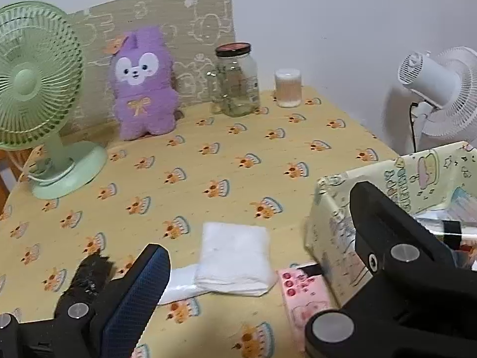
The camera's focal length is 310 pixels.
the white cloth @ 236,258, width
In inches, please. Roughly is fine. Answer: 3 inches
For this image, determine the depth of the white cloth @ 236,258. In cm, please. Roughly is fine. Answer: 28 centimetres
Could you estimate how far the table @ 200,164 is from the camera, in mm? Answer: 475 millimetres
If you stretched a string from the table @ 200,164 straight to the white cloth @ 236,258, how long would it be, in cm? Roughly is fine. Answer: 23 centimetres
